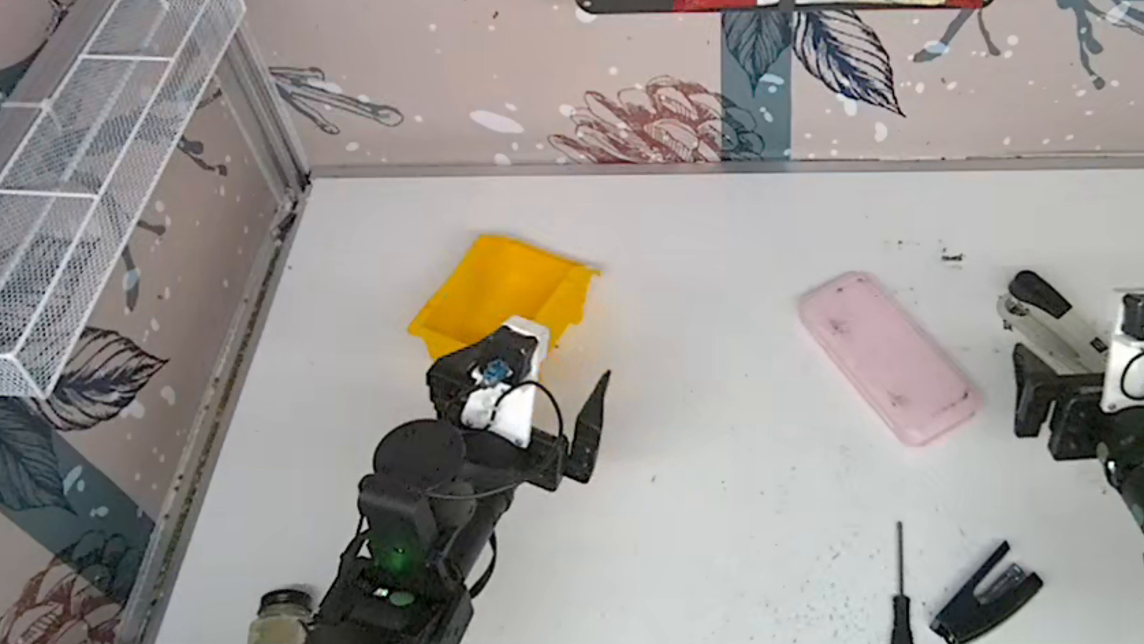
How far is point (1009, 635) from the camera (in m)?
0.867
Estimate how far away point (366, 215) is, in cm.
123.8
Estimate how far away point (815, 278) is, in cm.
110.9
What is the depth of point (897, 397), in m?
0.988
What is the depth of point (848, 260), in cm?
111.7
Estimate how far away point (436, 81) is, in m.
1.183
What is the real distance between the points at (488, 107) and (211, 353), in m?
0.423
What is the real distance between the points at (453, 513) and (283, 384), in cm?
50.3
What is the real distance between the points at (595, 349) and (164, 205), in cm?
46.1
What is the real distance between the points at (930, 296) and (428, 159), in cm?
65.2
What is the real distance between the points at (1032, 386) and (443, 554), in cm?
44.8
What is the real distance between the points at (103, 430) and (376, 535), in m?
0.454
